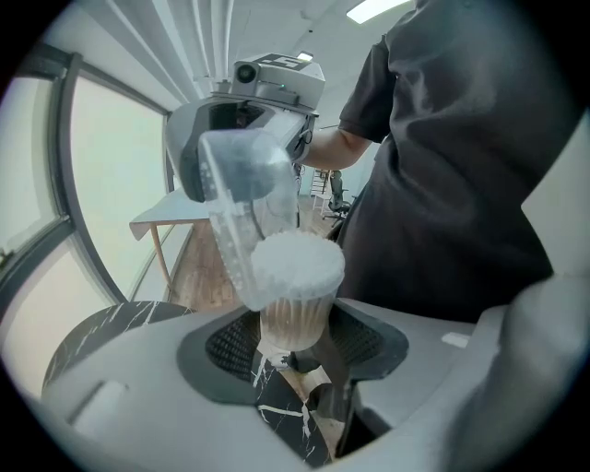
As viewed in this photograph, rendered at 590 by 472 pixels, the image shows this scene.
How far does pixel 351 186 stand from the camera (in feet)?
10.52

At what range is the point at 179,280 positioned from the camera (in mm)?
1154

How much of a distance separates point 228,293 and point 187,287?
0.43 meters

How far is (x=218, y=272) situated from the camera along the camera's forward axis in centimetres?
138.5

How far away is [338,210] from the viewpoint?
2.78m

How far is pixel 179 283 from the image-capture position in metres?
1.12

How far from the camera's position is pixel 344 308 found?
7.1cm

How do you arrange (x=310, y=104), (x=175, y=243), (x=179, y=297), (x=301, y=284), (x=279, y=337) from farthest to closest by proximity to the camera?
1. (x=175, y=243)
2. (x=179, y=297)
3. (x=310, y=104)
4. (x=279, y=337)
5. (x=301, y=284)

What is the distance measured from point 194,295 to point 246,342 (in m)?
1.45

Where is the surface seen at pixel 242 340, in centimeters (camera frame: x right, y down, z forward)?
(-2.7, 5.9, 6.1)

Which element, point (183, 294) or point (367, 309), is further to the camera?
point (183, 294)

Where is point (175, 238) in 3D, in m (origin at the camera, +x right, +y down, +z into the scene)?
(-1.651, 0.081, 1.598)

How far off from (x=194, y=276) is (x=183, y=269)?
0.585ft

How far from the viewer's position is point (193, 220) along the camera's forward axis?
0.77 m

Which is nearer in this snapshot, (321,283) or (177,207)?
(321,283)

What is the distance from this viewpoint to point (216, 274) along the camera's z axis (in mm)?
1355

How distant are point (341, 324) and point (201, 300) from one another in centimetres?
142.8

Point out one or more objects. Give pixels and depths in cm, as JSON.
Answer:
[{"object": "cotton swab container", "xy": [293, 300], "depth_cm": 5.9}]
